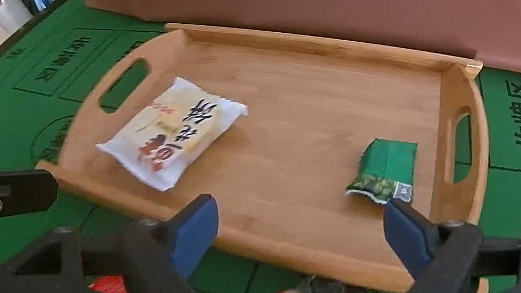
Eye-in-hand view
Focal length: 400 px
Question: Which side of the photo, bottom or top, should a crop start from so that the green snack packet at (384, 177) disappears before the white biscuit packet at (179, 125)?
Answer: bottom

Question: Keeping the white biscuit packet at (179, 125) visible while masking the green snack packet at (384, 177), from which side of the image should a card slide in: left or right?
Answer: right

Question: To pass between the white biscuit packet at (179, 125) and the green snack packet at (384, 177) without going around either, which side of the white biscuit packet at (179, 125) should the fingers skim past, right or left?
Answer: right

